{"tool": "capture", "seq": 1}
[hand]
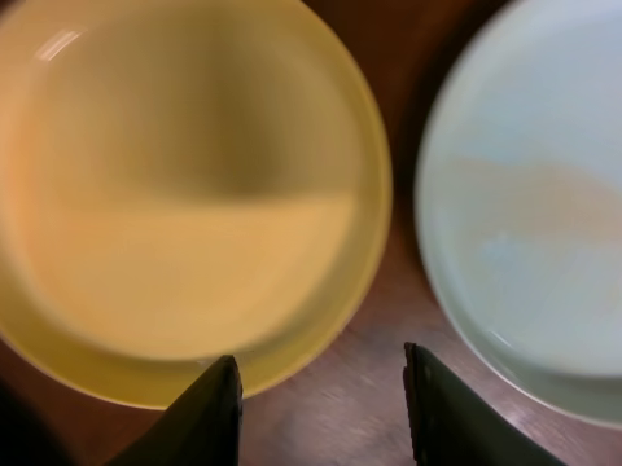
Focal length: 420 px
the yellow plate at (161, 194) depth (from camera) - 188 mm
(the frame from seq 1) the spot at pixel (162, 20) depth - 182 mm
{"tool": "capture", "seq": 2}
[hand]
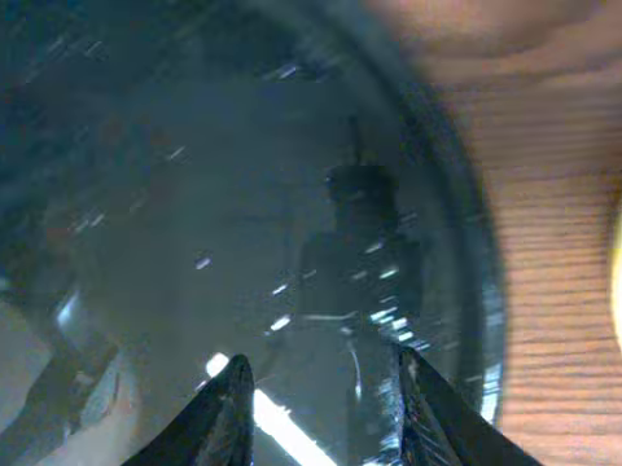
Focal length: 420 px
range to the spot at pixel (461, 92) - 175 mm
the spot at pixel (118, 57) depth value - 185 mm
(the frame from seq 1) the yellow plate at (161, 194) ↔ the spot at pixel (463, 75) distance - 141 mm
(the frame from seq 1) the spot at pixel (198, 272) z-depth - 190 mm
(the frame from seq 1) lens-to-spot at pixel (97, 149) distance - 188 mm
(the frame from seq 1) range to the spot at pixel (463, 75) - 176 mm
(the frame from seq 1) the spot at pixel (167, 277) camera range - 191 mm
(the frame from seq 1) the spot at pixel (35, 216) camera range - 191 mm
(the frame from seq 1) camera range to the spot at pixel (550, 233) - 182 mm
